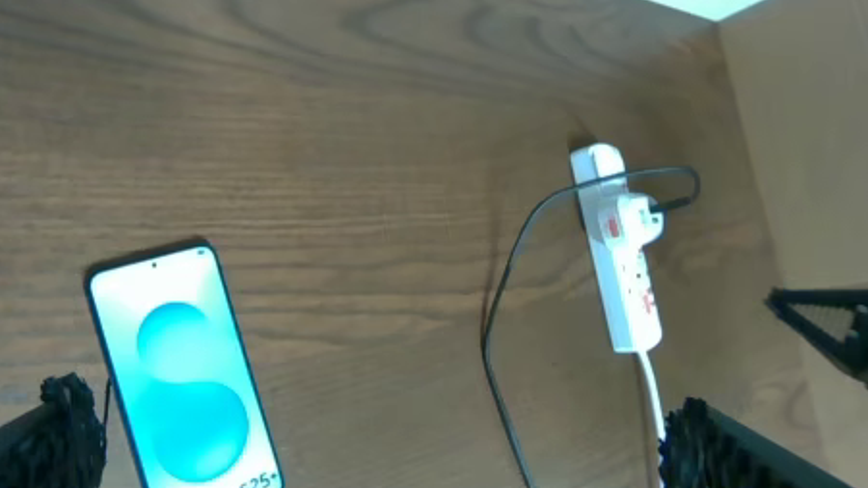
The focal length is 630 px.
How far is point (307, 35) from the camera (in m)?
0.464
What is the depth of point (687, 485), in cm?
9.4
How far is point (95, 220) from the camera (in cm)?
34.8
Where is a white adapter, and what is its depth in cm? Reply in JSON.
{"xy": [623, 224], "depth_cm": 57.3}
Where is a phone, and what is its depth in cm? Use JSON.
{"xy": [157, 292], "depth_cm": 35.2}
